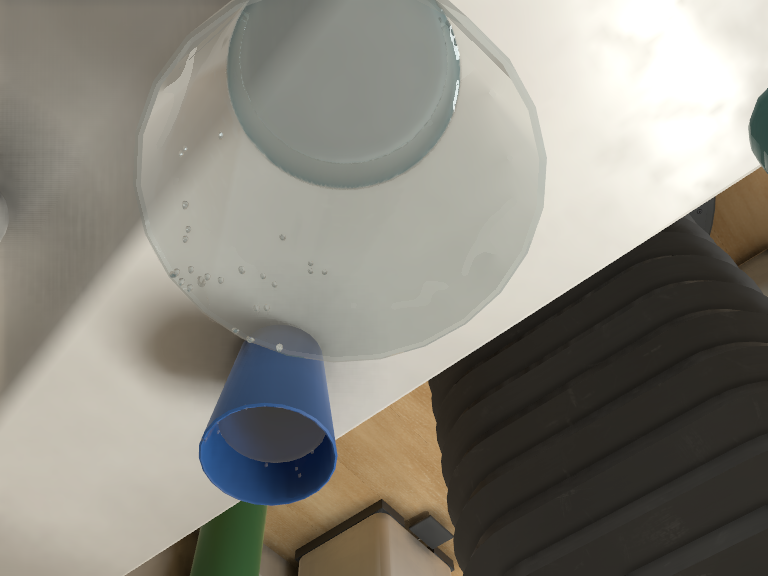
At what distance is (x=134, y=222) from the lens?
0.369 meters

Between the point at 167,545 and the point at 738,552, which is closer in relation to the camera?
the point at 738,552

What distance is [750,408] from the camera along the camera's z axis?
43.8 centimetres

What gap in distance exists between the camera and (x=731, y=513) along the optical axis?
405 millimetres

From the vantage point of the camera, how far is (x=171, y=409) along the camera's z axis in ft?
1.416

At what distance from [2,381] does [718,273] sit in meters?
0.519

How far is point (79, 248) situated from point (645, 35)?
29.7cm

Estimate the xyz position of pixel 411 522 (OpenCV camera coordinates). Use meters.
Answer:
(0.068, 0.583, 1.804)

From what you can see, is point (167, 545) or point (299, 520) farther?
point (299, 520)

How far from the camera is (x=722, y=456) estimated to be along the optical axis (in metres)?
0.433

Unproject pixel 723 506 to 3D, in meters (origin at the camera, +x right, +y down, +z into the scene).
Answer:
(0.191, 0.123, 0.408)

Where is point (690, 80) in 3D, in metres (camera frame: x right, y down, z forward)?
(0.146, -0.099, 0.345)

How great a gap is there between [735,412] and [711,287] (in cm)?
13.6

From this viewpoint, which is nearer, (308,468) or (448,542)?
(308,468)

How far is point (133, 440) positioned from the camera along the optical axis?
0.443m

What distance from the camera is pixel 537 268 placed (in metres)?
0.393

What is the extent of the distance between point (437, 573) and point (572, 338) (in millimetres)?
1341

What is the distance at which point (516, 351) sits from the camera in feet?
2.038

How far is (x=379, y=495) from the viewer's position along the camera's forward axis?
68.96 inches

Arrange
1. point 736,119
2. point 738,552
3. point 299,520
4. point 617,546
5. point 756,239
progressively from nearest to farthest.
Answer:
point 736,119 → point 738,552 → point 617,546 → point 756,239 → point 299,520

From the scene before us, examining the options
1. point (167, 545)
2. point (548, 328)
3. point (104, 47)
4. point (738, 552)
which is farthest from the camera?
point (548, 328)

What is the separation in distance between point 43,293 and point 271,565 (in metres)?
1.565

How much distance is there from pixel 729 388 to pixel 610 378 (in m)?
0.084
